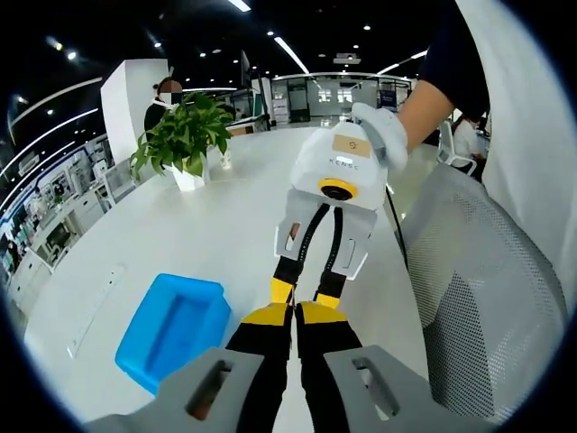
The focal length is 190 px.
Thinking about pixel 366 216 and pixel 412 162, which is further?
pixel 412 162

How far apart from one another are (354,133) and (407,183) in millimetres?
2687

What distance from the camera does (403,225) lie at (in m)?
0.329

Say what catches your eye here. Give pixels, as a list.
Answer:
- mesh chair (487, 298)

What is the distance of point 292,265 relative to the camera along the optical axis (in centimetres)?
16.9

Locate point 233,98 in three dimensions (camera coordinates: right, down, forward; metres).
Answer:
(-1.773, -3.611, 4.794)

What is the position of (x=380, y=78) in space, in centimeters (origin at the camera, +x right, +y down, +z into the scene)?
(272.5, -429.8, 428.2)

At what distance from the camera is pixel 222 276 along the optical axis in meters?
0.288

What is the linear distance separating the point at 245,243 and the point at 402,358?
1.054 feet

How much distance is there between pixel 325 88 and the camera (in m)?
4.849

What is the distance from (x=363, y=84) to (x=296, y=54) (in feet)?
7.467

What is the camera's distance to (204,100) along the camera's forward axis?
49.7cm

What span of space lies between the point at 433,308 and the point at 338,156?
25.3 centimetres

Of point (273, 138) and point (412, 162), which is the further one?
point (412, 162)

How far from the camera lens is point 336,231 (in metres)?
0.169

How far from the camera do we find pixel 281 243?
176 millimetres

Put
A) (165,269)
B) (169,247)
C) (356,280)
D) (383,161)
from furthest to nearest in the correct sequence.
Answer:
(169,247), (165,269), (356,280), (383,161)

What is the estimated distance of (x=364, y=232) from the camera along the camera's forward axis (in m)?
0.164
